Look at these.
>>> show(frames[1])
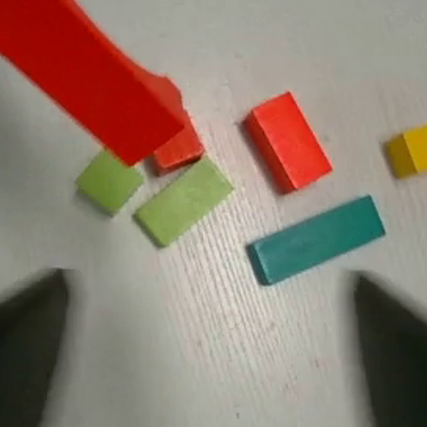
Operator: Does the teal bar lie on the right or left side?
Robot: Right.
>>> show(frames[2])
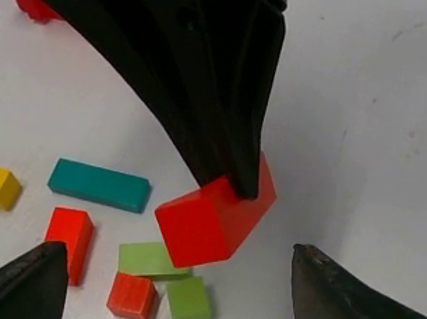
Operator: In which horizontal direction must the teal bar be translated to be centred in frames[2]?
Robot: Right.
